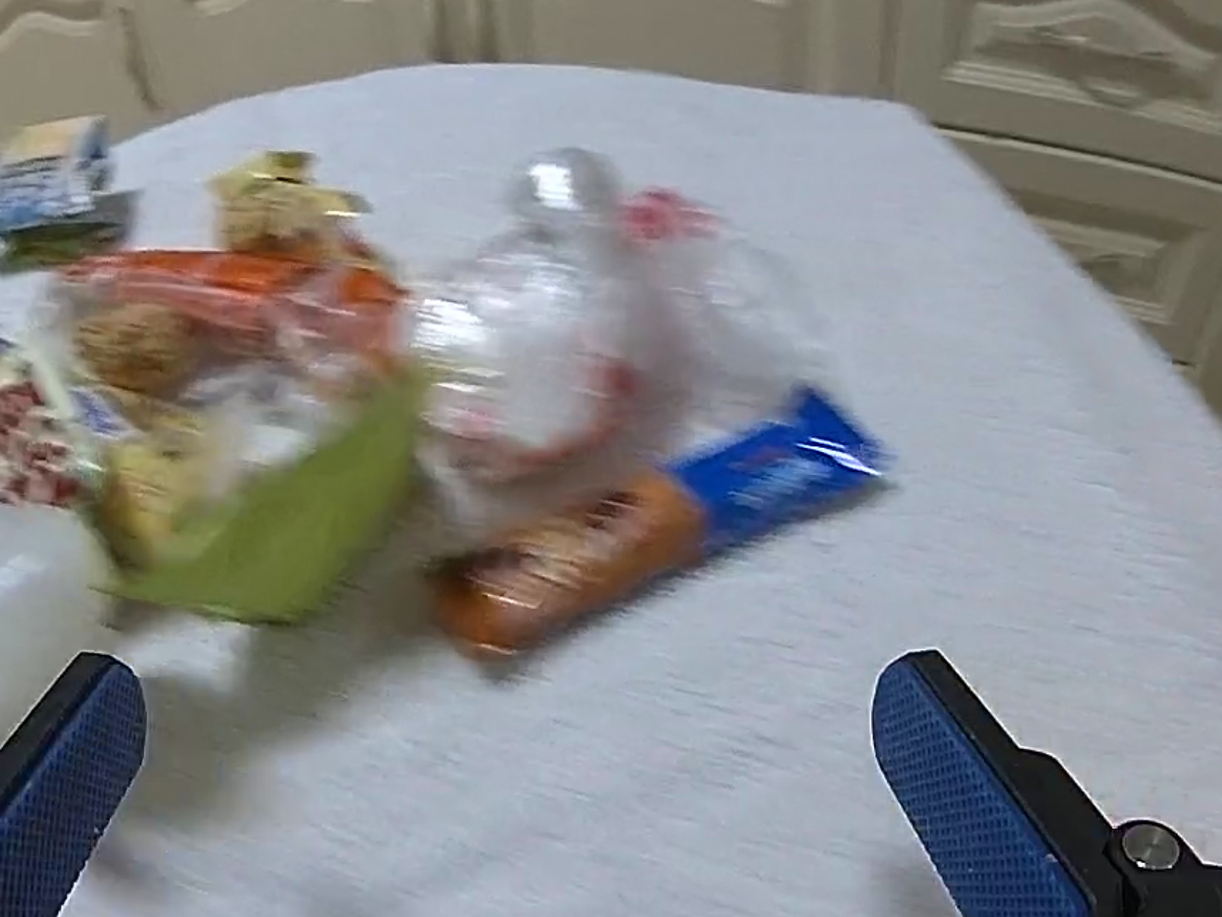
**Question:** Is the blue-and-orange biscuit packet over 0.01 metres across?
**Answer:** Yes

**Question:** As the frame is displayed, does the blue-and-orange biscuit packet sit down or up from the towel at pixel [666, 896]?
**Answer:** Up

